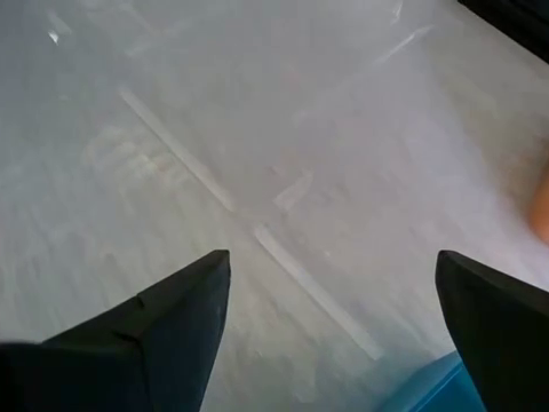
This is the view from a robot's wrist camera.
Of the two, point (331, 353) and point (55, 139), the one nearest the camera is point (331, 353).
From the viewpoint of this photo, point (195, 163) is 0.243m away.
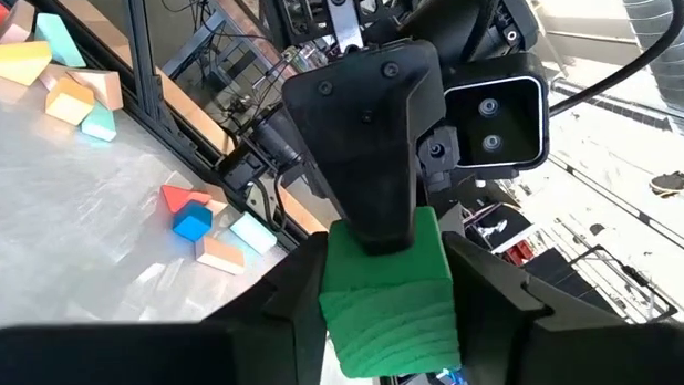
Of the two, point (63, 250) and point (331, 366), the one nearest the camera is point (63, 250).
From the viewpoint of this photo, point (8, 245) is 0.258m away.
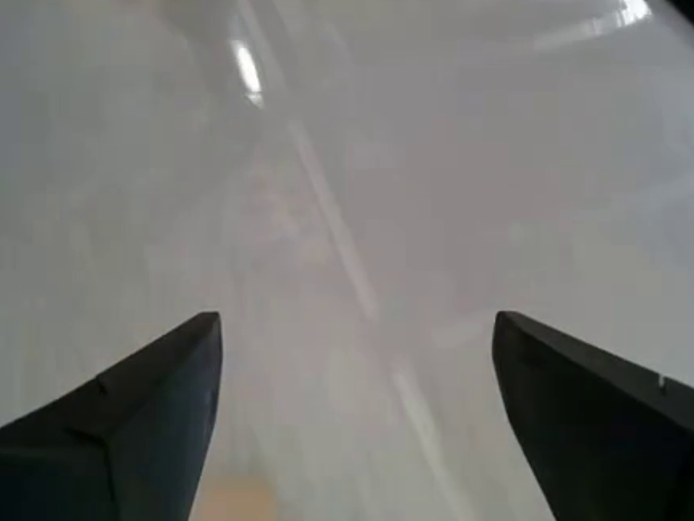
Of the two, point (326, 82) and point (191, 183), the one nearest the camera is point (191, 183).
From the viewpoint of this photo, point (124, 313) is 0.275m away.
